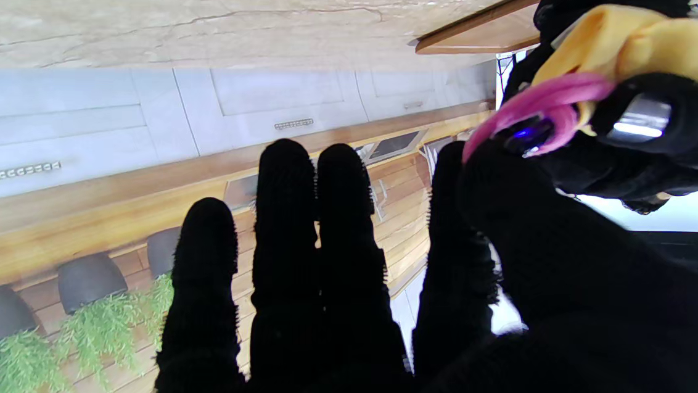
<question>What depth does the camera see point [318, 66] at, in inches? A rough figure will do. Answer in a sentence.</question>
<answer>The distance from the camera to point [318, 66] is 22 in.</answer>
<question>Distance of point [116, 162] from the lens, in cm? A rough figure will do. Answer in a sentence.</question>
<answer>The range from the camera to point [116, 162] is 39 cm.</answer>
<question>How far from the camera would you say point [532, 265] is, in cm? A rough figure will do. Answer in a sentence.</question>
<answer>In camera coordinates, point [532, 265] has a depth of 6 cm.</answer>
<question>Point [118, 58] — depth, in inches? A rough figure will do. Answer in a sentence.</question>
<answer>Point [118, 58] sits 13 in from the camera.</answer>
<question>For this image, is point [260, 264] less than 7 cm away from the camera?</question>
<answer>No.</answer>
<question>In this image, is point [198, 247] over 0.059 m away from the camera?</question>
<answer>Yes.</answer>
